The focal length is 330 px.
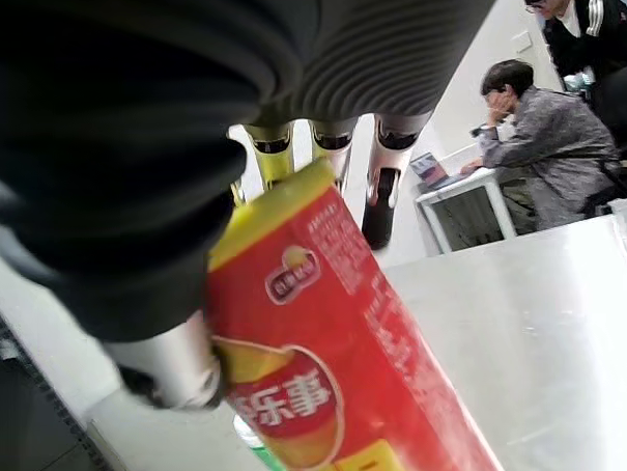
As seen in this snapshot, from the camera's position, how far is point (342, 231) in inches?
4.43

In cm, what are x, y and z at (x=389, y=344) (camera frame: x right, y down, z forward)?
(2.6, 3.8, 11.1)

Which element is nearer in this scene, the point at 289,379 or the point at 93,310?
the point at 93,310

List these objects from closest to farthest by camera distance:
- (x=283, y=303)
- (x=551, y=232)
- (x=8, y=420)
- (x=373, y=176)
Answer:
1. (x=283, y=303)
2. (x=373, y=176)
3. (x=551, y=232)
4. (x=8, y=420)

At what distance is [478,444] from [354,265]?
0.09 meters

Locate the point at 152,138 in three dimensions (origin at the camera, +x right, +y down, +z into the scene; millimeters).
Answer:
(-27, -16, 55)

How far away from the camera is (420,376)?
0.375 ft

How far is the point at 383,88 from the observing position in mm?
89

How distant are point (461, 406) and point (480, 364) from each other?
15.7 cm

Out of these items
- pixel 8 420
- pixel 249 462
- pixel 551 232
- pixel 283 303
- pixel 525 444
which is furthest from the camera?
pixel 8 420

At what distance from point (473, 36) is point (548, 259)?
37.4cm

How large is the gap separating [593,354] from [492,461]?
0.14 metres

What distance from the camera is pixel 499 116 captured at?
175.5 centimetres

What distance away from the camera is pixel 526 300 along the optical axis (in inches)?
12.29

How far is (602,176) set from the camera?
147.8 centimetres

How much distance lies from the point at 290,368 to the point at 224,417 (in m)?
0.32

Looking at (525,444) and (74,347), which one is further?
(74,347)

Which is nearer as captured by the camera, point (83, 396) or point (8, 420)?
point (8, 420)

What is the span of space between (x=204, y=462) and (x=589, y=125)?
1.93 metres

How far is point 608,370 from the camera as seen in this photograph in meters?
0.20

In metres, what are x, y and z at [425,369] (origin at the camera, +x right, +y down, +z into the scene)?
(0.040, 0.048, 0.116)

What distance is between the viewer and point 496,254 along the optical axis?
0.45 m

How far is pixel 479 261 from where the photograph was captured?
450 millimetres
